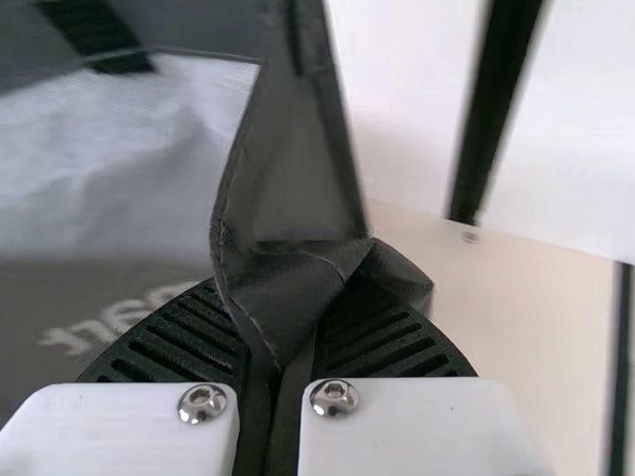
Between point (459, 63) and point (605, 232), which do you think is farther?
point (605, 232)

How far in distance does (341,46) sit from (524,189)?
23.6 centimetres

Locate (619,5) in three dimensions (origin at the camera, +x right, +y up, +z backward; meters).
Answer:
(0.199, 0.153, -0.272)

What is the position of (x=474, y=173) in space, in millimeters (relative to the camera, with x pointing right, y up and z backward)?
(167, 69, -443)

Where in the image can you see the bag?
(290,285)

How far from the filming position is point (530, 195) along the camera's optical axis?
438 mm

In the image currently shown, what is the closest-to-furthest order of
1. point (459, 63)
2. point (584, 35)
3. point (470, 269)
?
point (584, 35)
point (459, 63)
point (470, 269)

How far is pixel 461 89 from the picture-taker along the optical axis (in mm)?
369

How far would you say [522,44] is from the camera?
31.3cm

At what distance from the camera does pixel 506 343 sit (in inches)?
16.96

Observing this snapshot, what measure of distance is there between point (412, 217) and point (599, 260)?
0.215m

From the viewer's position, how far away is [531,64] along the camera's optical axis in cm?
32.6

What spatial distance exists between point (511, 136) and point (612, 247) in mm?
186

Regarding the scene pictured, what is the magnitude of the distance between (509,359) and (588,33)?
0.298 meters

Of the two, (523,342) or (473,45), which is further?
(523,342)

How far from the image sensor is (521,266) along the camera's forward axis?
0.475m

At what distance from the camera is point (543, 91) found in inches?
13.34

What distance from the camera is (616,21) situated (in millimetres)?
280
